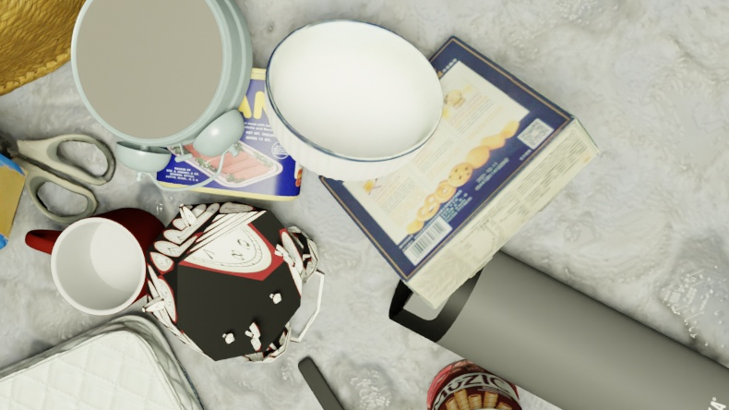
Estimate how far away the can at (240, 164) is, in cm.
63.8
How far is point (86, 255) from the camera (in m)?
0.622
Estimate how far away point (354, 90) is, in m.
0.542
